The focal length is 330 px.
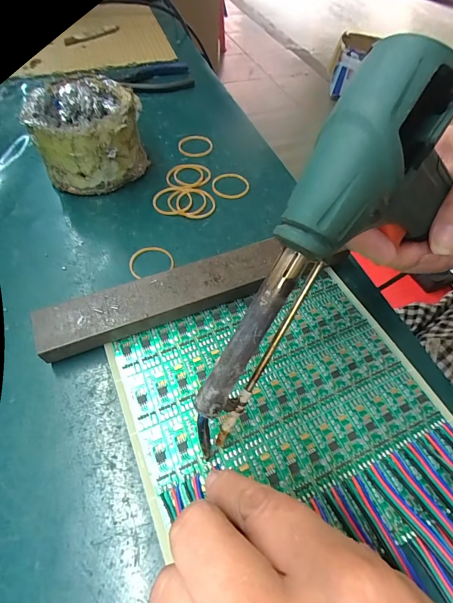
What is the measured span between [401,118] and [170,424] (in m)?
0.174

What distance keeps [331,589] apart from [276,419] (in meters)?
0.099

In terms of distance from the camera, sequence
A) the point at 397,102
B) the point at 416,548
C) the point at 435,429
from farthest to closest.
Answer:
1. the point at 435,429
2. the point at 416,548
3. the point at 397,102

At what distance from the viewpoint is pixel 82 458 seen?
171 mm

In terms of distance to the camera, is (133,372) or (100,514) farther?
(133,372)

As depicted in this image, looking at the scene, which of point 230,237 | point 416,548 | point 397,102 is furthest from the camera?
point 230,237

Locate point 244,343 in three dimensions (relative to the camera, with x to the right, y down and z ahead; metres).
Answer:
(0.008, 0.019, 0.144)

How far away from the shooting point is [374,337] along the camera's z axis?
21.0 centimetres

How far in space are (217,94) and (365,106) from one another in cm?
31.9

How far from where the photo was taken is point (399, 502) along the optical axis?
0.160m

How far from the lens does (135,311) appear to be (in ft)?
0.653

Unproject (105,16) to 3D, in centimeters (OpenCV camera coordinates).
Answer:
(-16.5, -38.8, 44.9)

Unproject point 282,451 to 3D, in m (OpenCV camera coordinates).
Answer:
(0.029, 0.079, 0.173)

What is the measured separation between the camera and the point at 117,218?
268 mm

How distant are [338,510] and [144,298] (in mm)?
153

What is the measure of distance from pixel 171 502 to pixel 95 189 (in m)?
0.239

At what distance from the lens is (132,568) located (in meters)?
0.147

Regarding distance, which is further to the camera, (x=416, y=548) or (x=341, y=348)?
(x=341, y=348)

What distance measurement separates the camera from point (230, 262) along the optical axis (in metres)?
0.221

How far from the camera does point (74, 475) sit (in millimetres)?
167

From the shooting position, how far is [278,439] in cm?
17.6

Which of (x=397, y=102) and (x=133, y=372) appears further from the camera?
(x=133, y=372)

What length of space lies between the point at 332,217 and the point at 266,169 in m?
0.198
